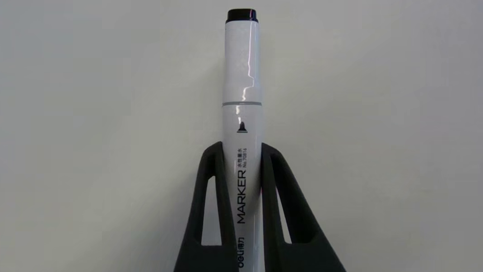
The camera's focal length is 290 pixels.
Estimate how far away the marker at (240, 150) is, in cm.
12.1
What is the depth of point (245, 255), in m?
0.125
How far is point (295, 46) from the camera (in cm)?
14.9
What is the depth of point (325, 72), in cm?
14.9
